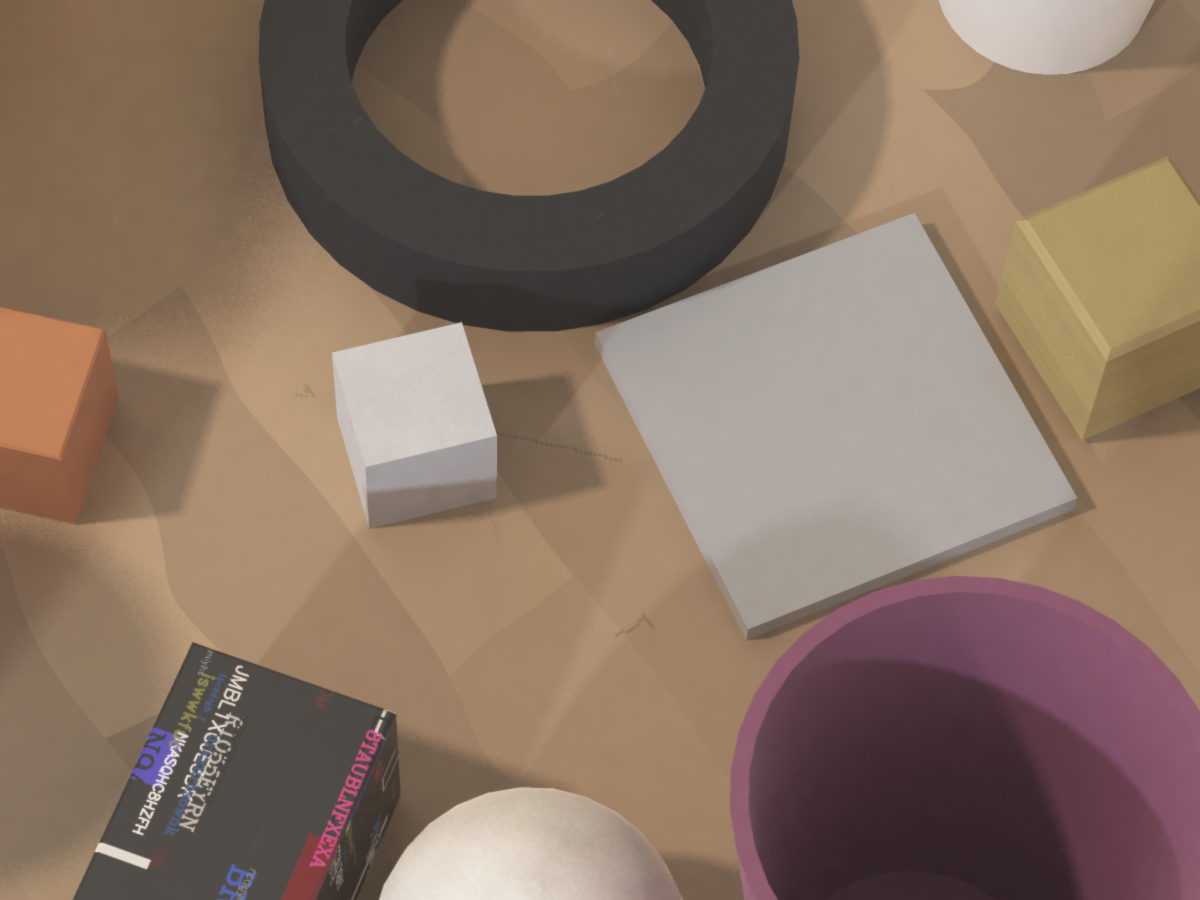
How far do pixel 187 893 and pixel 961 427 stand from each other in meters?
0.189

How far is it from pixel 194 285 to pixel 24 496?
0.062 meters

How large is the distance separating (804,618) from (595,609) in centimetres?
4.1

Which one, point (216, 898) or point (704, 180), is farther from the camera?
point (704, 180)

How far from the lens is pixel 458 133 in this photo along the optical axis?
2.460 feet

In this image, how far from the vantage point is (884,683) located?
611 millimetres

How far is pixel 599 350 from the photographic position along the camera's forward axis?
0.724 meters

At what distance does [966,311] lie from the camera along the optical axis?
72.7cm

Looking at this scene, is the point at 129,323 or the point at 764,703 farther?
the point at 129,323

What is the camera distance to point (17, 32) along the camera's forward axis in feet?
2.489

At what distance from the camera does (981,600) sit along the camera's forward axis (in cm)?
59.3

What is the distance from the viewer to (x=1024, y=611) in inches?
23.38

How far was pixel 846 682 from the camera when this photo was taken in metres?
0.604

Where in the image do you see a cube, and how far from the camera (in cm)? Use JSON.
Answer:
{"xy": [415, 425], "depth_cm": 68.7}

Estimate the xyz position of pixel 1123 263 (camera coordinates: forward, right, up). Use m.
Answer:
(0.698, 0.103, 0.037)

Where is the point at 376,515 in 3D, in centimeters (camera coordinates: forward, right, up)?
(70.1, -4.4, -1.3)

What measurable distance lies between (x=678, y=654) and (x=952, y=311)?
95 mm

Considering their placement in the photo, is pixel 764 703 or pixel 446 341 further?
pixel 446 341
